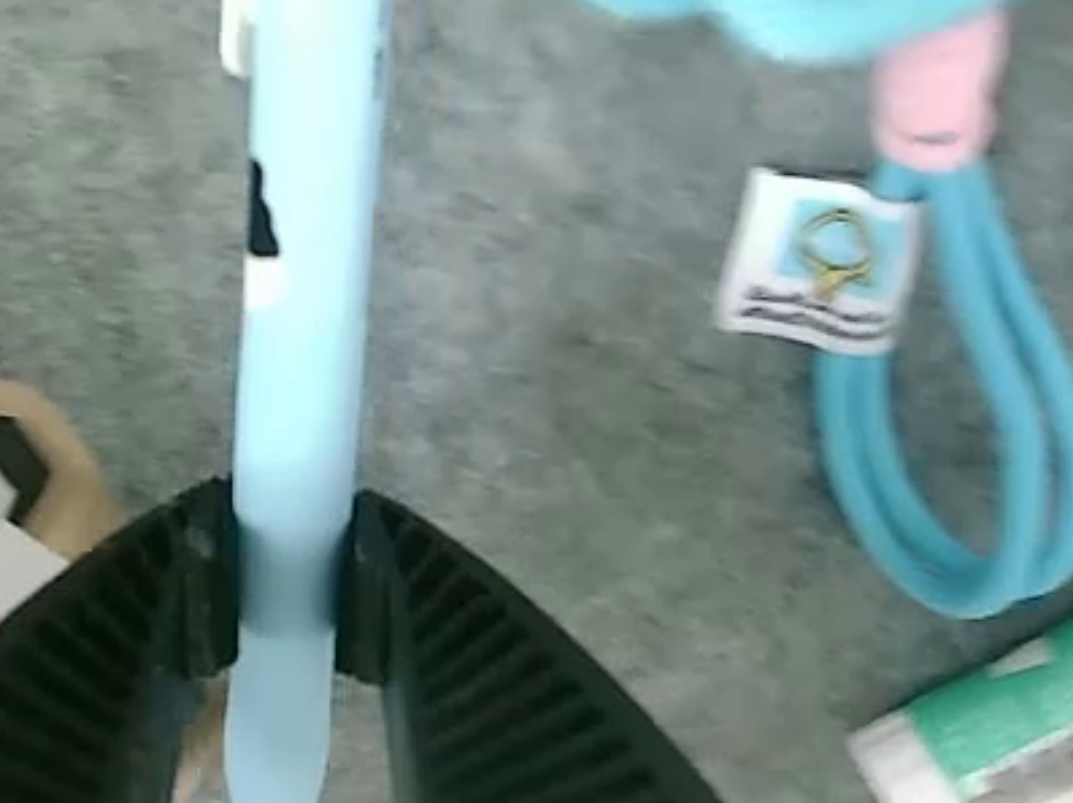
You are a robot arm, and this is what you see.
Before the grasp: does the paper tag fit within a 2 in grip aperture? yep
Distance of the paper tag from the lens? Answer in inches. Answer in a sentence. Measured from the camera, the paper tag is 8.0 in away.
Of the pale blue pen and the blue strap, which lies nearer to the camera? Answer in a sentence. Of the two, the pale blue pen and the blue strap, the one nearest the camera is the pale blue pen.
